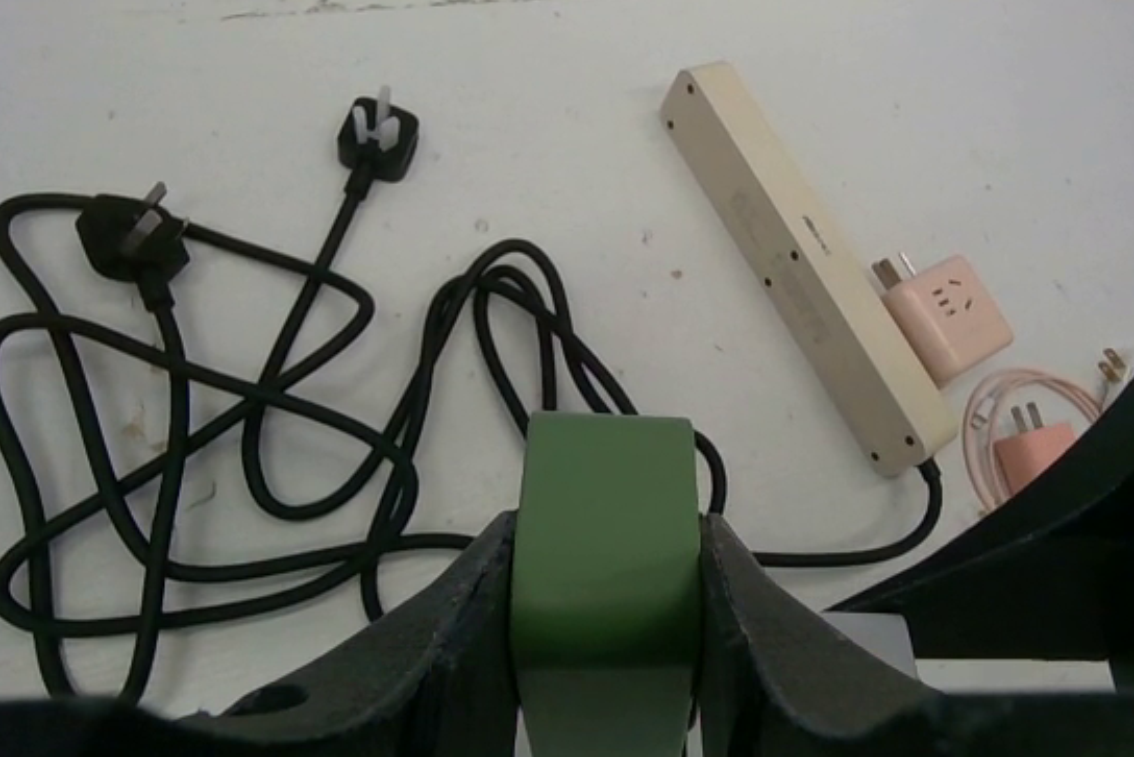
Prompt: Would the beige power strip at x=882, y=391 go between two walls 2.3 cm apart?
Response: no

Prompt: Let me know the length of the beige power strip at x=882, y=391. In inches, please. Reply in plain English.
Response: A ruler laid along the beige power strip at x=882, y=391 would read about 9.6 in.

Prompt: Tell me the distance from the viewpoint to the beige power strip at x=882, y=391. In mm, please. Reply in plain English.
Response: The depth of the beige power strip at x=882, y=391 is 420 mm.

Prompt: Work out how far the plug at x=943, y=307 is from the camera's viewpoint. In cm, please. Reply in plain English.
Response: The estimated depth of the plug at x=943, y=307 from the camera is 42.8 cm.

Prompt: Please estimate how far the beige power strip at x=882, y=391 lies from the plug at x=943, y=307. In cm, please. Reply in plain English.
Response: The 3D distance between the beige power strip at x=882, y=391 and the plug at x=943, y=307 comes to 5.6 cm.

